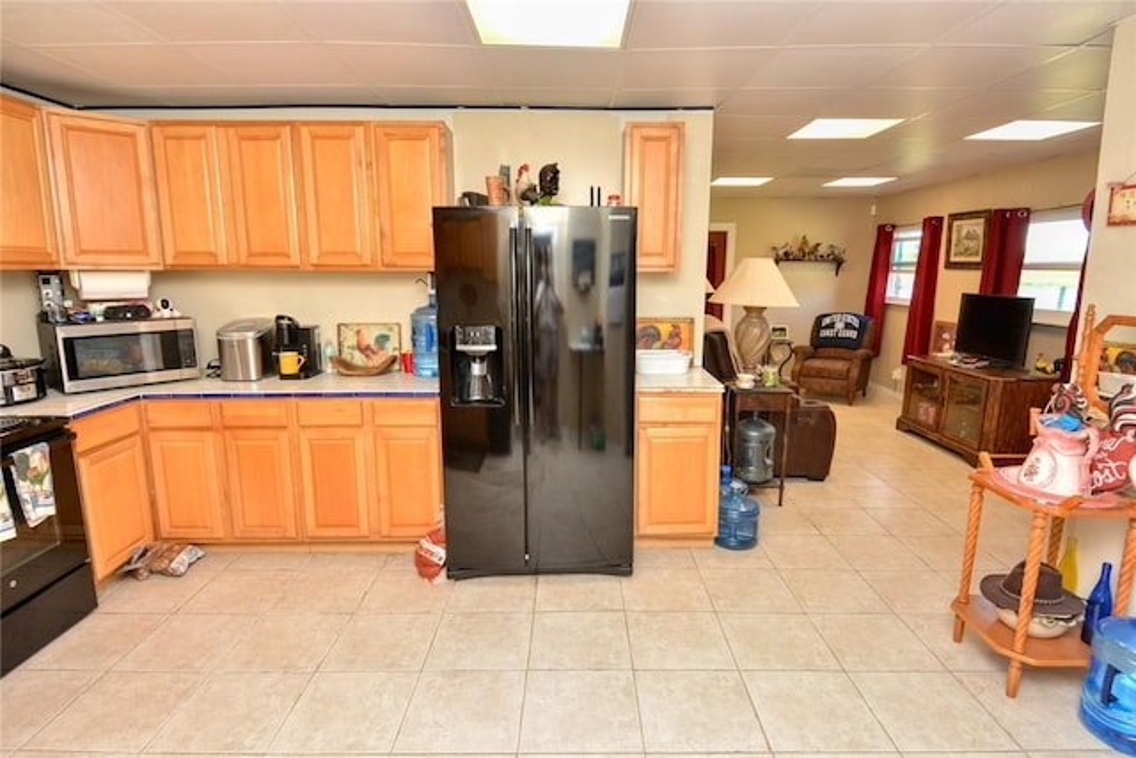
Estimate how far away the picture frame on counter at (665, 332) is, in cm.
369.9
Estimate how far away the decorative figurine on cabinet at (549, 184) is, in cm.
301.6
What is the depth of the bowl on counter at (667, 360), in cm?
344.1
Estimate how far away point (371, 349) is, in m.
3.614
